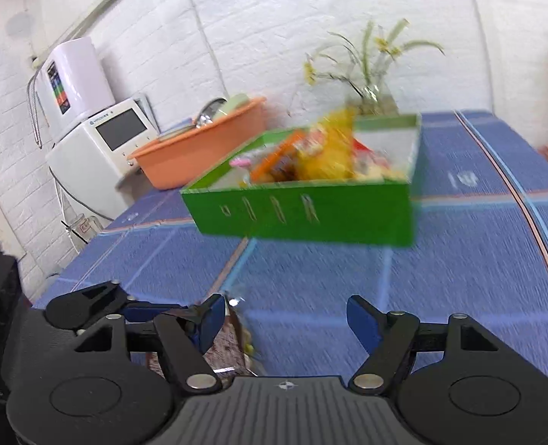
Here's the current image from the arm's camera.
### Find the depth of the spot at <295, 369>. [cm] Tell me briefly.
The distance between the lens and the spot at <295, 369> is 17.9 cm.

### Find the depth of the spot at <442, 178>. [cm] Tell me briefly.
The distance between the lens and the spot at <442, 178> is 31.3 cm.

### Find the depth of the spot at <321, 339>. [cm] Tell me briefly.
The distance between the lens and the spot at <321, 339> is 19.4 cm.

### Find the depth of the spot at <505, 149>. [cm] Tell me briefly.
The distance between the lens and the spot at <505, 149> is 31.9 cm.

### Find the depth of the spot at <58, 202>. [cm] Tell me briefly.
The distance between the lens and the spot at <58, 202> is 92.7 cm.

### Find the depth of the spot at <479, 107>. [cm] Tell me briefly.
The distance between the lens and the spot at <479, 107> is 49.1 cm.

